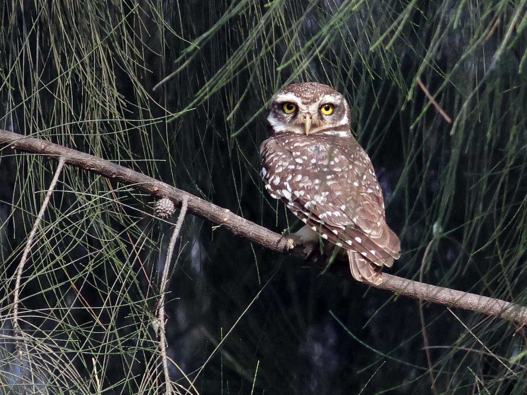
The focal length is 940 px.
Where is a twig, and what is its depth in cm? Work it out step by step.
Position in the image: (434, 101)
Edges: (417, 77), (450, 123)
Size in pixels = sqrt((450 - 417)^2 + (123 - 77)^2) = 57 px
Physical size: about 5.1 cm
Distance from the camera = focal length * physical size / size in pixels = 940 * 5.1 / 57 = 84.1 cm
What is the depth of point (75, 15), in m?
1.200
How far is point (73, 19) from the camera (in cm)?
117.5
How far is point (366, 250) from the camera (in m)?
1.241
